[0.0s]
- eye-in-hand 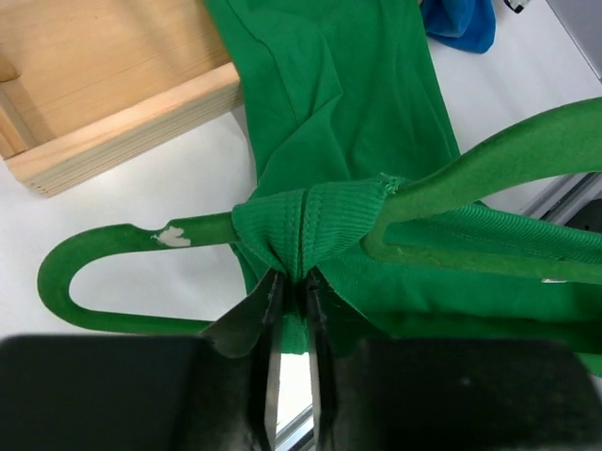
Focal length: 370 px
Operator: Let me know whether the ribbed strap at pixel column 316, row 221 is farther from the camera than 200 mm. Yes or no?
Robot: No.
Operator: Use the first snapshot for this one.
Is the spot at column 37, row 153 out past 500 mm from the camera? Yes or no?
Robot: No.
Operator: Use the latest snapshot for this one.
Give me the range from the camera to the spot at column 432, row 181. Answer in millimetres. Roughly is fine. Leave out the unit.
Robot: 117
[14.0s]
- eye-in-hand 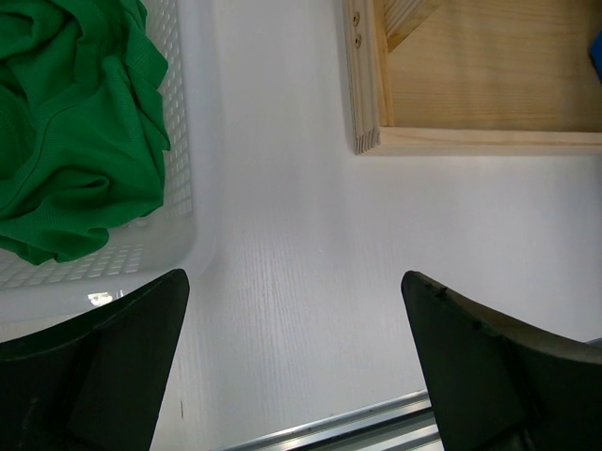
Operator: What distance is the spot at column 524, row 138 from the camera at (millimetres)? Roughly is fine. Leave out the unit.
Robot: 388
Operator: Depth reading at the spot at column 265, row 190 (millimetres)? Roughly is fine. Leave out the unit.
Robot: 348
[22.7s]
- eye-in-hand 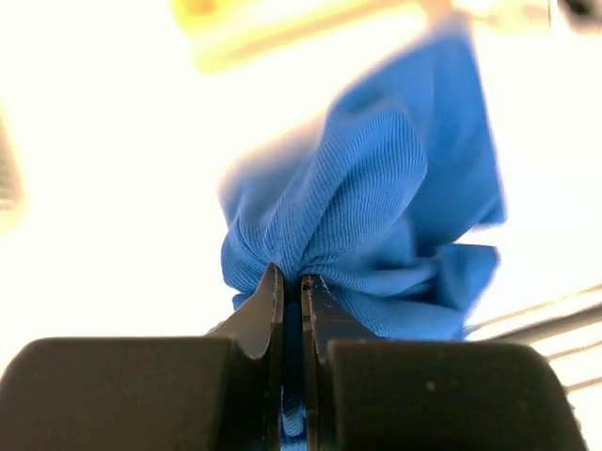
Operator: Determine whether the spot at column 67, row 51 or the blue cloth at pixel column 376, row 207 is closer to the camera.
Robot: blue cloth at pixel column 376, row 207
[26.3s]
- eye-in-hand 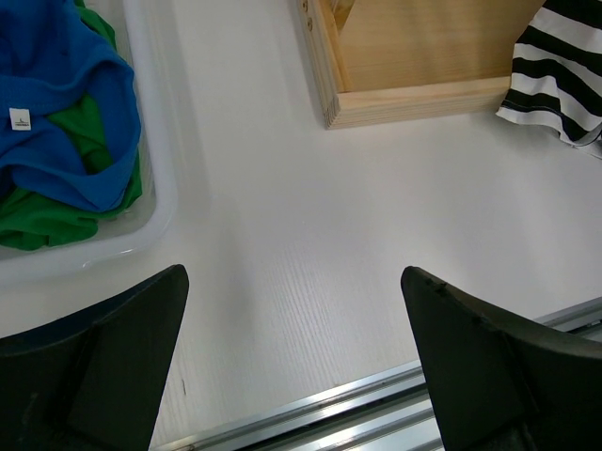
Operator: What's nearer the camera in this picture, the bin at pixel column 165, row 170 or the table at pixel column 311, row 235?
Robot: bin
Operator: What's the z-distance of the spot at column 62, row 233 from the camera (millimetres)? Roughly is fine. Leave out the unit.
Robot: 268
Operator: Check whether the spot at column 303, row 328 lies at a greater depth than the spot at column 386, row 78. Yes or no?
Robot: No.
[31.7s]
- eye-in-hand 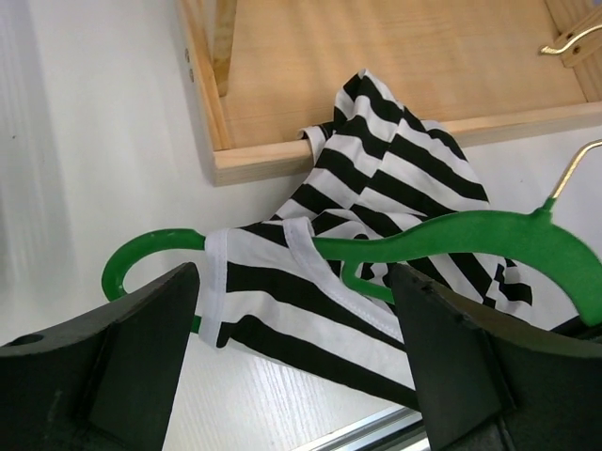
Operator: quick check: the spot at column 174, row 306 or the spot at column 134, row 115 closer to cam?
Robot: spot at column 174, row 306
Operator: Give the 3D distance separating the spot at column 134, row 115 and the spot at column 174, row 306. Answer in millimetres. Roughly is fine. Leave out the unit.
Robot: 300
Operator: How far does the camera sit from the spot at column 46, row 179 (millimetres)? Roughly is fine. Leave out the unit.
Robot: 324
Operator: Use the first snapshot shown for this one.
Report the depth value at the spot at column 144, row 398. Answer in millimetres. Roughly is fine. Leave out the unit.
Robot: 31
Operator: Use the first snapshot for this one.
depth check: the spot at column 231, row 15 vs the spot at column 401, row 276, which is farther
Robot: spot at column 231, row 15
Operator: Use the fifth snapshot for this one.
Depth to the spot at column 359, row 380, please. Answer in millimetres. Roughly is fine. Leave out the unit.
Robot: 225
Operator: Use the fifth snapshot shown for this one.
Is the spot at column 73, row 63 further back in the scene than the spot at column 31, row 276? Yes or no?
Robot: Yes.
